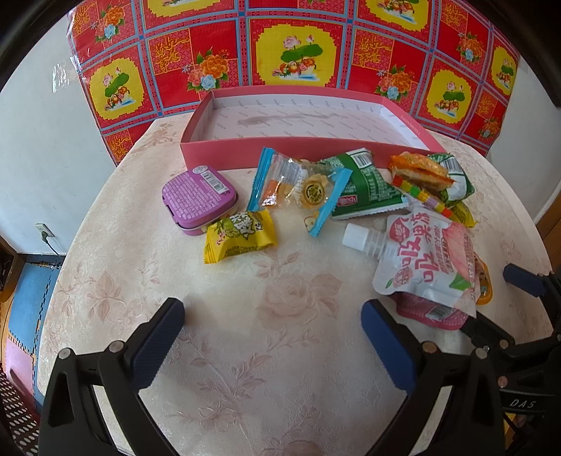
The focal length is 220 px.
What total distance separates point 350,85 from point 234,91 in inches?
6.95

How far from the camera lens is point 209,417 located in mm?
76

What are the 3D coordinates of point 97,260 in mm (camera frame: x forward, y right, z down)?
(122, -131, 16)

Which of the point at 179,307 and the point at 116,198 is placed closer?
the point at 179,307

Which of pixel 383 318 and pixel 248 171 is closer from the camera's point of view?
pixel 383 318

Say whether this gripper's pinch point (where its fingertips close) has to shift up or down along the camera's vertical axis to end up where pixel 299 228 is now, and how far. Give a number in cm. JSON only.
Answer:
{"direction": "up", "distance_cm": 4.2}

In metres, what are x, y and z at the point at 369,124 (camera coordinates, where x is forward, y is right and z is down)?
(0.246, 0.136, -0.160)

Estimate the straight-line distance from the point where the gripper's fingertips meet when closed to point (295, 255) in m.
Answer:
0.03

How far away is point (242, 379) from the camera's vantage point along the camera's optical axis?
0.09m

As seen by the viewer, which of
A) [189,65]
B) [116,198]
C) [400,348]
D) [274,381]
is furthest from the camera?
[189,65]

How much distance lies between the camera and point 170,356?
0.308 feet

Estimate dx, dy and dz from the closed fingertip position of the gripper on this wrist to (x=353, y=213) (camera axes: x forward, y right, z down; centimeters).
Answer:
(1.0, 5.7, -5.3)

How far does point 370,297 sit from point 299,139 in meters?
0.13

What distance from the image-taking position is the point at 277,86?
0.841 feet

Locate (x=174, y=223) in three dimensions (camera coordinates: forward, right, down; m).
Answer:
(0.146, -0.071, -0.011)

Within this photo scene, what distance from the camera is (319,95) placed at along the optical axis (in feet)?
0.88

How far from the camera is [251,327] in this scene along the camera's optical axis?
106 mm

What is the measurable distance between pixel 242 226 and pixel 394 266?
3.57 inches

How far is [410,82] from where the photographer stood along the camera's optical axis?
22.4cm

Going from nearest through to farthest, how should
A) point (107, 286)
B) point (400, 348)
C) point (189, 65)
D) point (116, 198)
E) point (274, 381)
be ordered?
point (400, 348), point (274, 381), point (107, 286), point (116, 198), point (189, 65)

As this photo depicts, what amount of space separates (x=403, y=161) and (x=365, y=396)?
13.5 cm

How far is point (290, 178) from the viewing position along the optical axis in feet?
0.45

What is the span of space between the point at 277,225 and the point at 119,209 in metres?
0.14

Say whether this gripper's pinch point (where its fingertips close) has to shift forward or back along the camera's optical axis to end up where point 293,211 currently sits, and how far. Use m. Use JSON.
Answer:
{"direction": "forward", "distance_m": 0.021}

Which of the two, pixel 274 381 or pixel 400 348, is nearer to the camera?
pixel 400 348

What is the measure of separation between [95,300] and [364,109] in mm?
407

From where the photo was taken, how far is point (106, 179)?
36.9 cm
